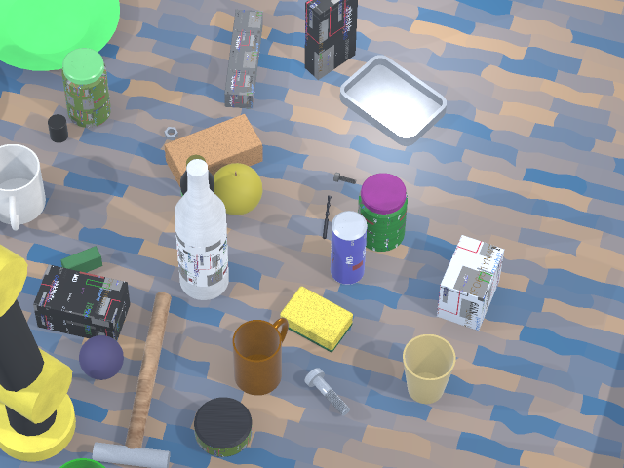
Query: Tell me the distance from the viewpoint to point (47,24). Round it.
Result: 3.4 m
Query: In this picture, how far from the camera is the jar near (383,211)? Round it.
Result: 3.1 m
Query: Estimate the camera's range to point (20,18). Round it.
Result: 3.4 m
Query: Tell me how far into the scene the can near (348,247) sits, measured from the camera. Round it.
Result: 3.1 m
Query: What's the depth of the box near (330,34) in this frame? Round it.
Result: 3.3 m
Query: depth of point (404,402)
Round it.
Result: 3.1 m
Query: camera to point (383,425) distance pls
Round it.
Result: 3.0 m
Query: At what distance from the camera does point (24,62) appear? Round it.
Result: 3.4 m
